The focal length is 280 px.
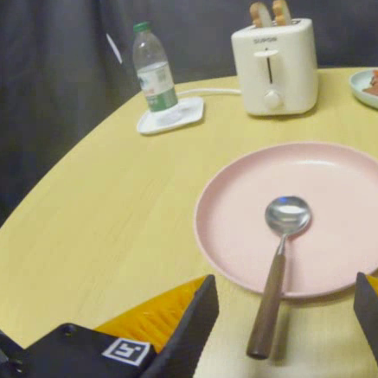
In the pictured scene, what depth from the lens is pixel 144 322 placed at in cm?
10.8

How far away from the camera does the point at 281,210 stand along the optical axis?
0.265 m

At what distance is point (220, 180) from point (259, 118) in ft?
0.749

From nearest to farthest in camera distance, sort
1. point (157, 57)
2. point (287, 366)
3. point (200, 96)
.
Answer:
point (287, 366) → point (157, 57) → point (200, 96)

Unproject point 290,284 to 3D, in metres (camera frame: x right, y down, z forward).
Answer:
(0.076, 0.090, 0.207)

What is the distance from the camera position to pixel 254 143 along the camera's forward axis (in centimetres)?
41.3

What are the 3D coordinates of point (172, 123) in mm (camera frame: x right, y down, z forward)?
(-37, -143, 540)

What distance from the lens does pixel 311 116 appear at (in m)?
0.432

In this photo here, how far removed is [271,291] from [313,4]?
2.595ft

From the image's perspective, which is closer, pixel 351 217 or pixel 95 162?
pixel 351 217

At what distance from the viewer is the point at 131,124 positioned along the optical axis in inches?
24.82

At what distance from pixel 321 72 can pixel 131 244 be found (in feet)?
2.066

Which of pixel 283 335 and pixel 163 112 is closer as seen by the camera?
pixel 283 335

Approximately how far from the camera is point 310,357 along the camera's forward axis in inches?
6.08

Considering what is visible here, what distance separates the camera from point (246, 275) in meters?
0.228

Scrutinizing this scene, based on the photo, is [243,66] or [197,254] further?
[243,66]

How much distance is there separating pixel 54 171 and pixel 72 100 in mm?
426

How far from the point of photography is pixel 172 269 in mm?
271

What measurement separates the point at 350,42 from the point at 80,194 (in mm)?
776

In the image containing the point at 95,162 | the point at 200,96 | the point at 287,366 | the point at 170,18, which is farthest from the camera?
the point at 170,18

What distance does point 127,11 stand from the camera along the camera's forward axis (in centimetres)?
77.0

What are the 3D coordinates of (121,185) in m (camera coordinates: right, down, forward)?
(-0.107, -0.005, 0.434)

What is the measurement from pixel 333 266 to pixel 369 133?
266 mm
